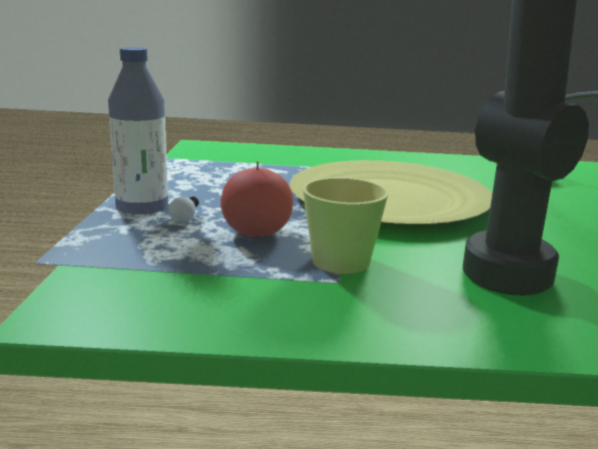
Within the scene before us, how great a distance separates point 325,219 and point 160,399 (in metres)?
1.40

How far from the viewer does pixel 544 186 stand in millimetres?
600

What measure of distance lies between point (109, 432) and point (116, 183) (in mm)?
1151

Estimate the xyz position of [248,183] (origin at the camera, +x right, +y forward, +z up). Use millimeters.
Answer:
(-53, 696, 43)

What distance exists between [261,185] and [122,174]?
0.605 ft

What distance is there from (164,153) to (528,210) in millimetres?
422

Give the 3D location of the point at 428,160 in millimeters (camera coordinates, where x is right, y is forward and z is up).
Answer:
(213, 1074, 105)

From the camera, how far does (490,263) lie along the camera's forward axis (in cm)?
61.6

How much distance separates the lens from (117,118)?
29.59 inches

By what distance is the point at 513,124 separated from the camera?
0.58 m

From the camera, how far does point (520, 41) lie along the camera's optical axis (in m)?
0.56

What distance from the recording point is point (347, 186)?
69.0cm

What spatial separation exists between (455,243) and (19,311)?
45.2cm

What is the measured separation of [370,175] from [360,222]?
339 millimetres

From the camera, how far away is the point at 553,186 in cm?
96.1

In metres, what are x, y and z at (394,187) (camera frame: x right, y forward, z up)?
(0.133, 0.911, 0.051)

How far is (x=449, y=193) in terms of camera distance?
2.914 ft

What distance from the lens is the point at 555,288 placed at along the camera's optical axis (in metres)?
0.64
